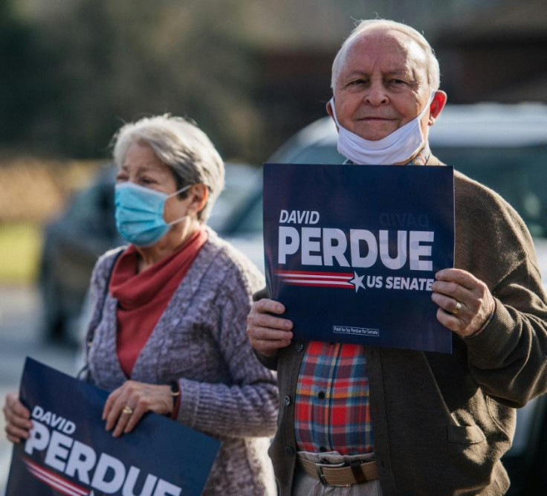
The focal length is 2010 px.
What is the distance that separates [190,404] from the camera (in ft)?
20.9

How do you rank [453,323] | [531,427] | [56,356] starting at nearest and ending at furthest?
[453,323] < [531,427] < [56,356]

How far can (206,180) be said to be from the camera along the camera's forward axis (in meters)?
6.93

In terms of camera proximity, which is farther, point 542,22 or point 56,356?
point 542,22

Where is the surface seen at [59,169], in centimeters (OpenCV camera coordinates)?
(-786, -290, 7389)

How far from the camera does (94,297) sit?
23.4ft

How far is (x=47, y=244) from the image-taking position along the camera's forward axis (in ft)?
82.1

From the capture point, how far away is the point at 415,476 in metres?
5.01

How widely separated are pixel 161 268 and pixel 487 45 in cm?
4569

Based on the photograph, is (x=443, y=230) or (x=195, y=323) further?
(x=195, y=323)

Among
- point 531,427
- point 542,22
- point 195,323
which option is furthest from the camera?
point 542,22

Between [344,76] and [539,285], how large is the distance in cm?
77

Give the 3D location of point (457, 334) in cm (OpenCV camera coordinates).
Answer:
(46, 22, 502)

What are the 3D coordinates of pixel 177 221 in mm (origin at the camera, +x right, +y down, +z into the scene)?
(-330, -89, 6884)

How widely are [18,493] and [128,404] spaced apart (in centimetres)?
66

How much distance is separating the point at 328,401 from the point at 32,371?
1762 millimetres

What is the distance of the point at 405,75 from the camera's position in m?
5.20

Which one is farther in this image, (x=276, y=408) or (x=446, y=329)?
(x=276, y=408)

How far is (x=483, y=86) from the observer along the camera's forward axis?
5124cm

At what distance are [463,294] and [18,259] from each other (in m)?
40.9

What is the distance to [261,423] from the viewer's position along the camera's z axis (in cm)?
653

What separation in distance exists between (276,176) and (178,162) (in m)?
1.46

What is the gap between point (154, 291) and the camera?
263 inches
